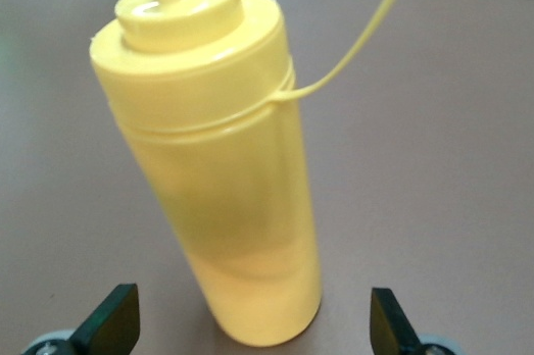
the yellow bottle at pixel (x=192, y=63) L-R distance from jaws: 1.3 centimetres left.
